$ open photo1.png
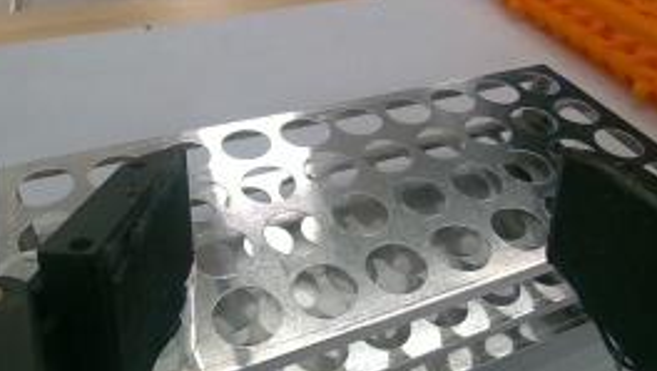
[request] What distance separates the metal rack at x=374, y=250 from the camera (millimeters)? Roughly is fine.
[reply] 167 mm
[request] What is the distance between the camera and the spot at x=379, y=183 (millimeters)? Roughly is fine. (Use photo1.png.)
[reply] 189 mm
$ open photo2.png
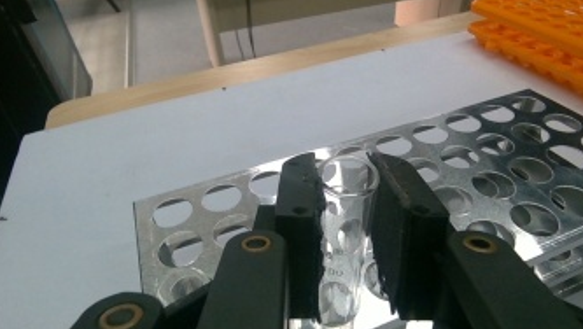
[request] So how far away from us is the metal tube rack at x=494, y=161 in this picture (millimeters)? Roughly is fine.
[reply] 183 mm
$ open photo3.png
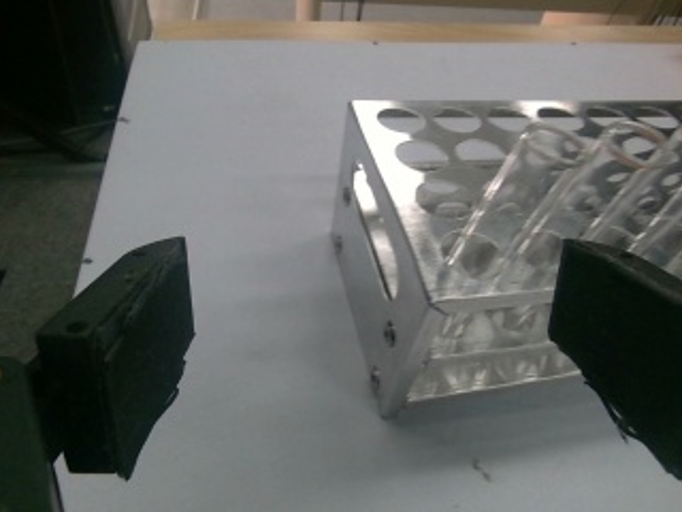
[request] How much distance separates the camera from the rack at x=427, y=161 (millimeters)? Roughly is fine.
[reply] 164 mm
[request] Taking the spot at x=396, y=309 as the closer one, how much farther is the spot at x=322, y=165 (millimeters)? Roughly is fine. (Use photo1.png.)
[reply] 41 mm
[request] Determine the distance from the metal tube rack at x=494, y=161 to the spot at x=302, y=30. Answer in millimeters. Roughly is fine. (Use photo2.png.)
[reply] 2244 mm
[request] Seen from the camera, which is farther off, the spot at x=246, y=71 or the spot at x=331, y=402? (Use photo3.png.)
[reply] The spot at x=246, y=71
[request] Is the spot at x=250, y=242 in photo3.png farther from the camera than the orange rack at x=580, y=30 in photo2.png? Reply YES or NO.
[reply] NO
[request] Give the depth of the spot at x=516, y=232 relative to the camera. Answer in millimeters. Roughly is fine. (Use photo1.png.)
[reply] 178 mm
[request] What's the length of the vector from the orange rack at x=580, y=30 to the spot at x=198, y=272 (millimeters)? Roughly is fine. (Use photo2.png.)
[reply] 409 mm
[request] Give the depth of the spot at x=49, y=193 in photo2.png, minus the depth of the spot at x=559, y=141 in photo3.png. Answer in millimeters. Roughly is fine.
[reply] 130 mm
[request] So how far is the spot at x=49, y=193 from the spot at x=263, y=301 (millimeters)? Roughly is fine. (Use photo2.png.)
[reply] 315 mm
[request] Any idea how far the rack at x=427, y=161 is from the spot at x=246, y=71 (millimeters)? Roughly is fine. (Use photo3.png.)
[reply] 242 mm
